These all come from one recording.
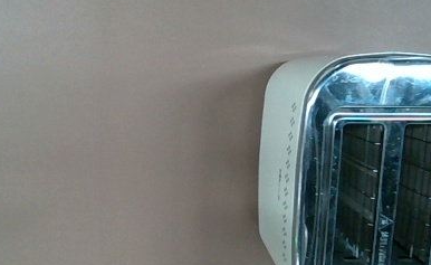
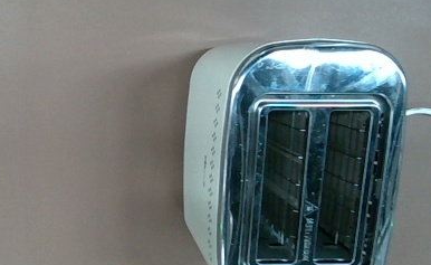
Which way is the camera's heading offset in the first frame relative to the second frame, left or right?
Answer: Left
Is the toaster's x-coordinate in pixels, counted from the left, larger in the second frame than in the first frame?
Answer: No
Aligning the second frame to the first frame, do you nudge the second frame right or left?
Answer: Right
